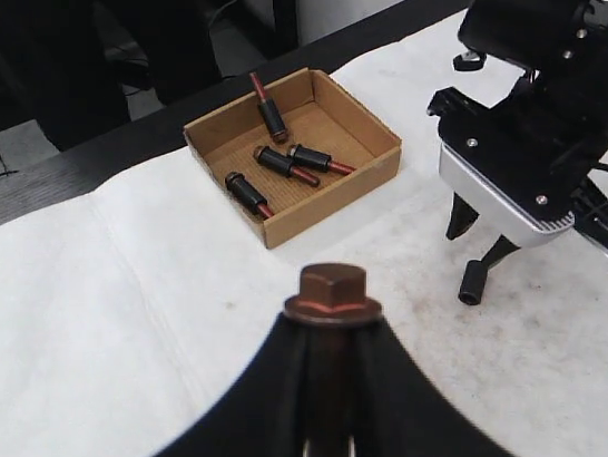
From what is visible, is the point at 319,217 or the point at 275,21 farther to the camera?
the point at 275,21

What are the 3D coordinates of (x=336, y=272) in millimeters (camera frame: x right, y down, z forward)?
(7, 9, 111)

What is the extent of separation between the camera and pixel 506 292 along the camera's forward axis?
0.449 metres

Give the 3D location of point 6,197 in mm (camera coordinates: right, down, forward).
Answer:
(-294, -31, 557)

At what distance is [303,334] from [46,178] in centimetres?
53.6

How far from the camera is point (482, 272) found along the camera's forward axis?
444 millimetres

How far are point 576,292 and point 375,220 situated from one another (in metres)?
0.175

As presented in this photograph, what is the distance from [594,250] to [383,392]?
0.447m

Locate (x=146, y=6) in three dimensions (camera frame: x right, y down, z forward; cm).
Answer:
(-26.7, -37.8, 93.0)

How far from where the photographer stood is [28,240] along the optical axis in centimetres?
51.7

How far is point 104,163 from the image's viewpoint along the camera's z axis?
22.65 inches

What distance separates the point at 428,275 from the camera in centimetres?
46.4

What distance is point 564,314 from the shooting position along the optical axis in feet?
1.422

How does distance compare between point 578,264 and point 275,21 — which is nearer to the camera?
point 578,264

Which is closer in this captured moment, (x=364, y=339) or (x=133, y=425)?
(x=364, y=339)

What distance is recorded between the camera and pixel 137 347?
0.446 metres

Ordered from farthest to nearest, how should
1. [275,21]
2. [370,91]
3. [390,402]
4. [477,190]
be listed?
[275,21]
[370,91]
[477,190]
[390,402]

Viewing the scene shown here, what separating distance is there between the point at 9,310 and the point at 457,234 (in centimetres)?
37.2

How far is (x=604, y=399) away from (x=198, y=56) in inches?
35.84

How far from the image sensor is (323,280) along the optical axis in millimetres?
108

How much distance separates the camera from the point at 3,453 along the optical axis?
0.406 meters

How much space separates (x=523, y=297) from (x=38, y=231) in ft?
1.424

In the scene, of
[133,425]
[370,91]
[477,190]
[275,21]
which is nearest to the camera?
[477,190]
